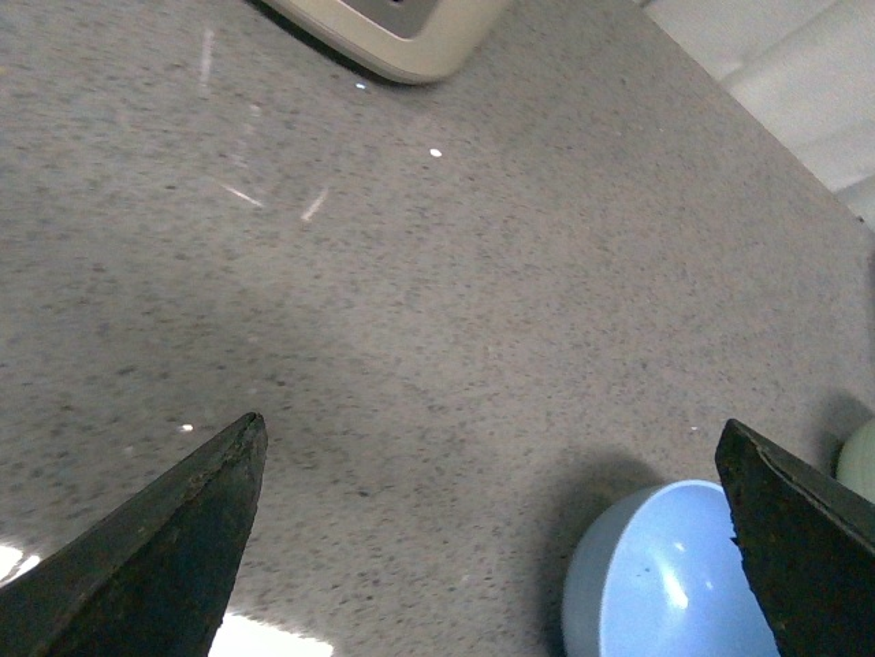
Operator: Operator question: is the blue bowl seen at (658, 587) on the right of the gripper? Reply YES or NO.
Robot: YES
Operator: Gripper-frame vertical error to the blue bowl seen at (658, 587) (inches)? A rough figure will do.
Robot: down by 8
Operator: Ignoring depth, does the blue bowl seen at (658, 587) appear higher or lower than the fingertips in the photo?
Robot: lower
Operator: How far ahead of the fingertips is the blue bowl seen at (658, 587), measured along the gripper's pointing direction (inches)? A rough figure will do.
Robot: 5
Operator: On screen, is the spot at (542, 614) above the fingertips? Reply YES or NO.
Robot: NO
